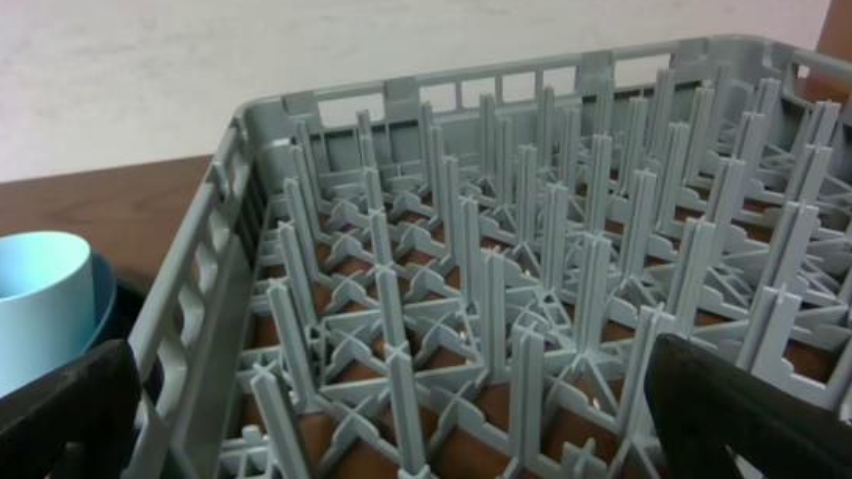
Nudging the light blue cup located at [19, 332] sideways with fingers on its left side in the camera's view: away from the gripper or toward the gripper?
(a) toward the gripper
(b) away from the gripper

(a)

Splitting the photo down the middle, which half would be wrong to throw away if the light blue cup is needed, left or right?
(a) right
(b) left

(b)

